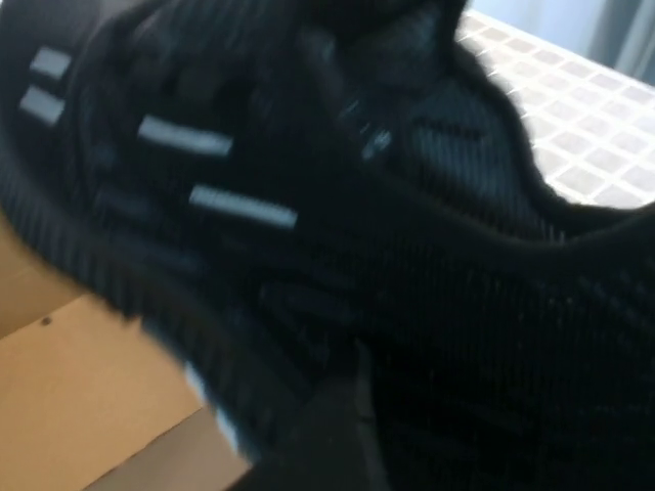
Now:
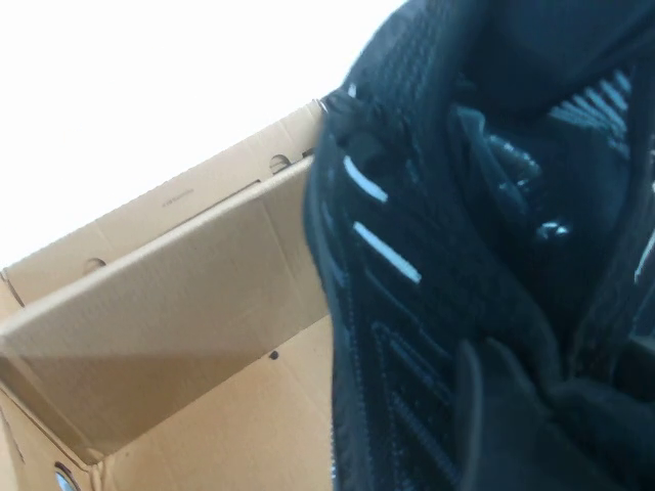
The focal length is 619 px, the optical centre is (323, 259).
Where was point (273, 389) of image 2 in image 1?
[45, 349]
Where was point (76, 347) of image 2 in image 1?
out of view
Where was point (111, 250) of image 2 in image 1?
out of view
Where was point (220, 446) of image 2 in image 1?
out of view
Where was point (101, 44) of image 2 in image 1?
out of view
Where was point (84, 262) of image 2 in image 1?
out of view
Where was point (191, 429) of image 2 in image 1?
out of view
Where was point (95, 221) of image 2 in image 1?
out of view
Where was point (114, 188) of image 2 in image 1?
out of view
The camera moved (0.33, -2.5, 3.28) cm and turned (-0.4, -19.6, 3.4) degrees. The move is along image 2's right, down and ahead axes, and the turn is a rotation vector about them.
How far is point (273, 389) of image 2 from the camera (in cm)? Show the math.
Same point in image 1: (45, 349)
Lens distortion: small
Without the rotation = (45, 349) rotated by (0.4, 19.6, -3.4) degrees = (278, 346)
Shift in y = 346 - 389 = -43 px
Pixels from centre = 346 - 259 = 87 px
Depth = (focal length × move down - pixels from centre × move ahead) / shift = (619 × (-2.5) - 87 × 3.28) / (-43) = (-1547.5 - 285.36) / (-43) = -1832.86 / (-43) = 42.6 cm
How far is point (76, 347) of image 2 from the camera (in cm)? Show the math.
Same point in image 1: out of view, so can't triangulate
Depth by eye ≈ 36.1 cm
